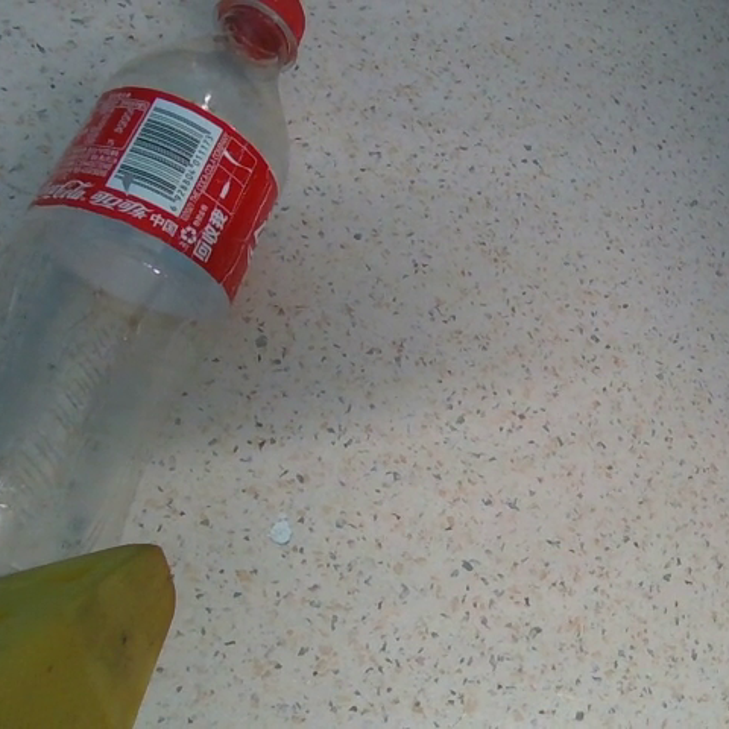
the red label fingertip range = 5.7 inches
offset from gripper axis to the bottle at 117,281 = left: 3.8 inches and up: 0.7 inches
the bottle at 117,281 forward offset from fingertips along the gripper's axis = 3.4 inches
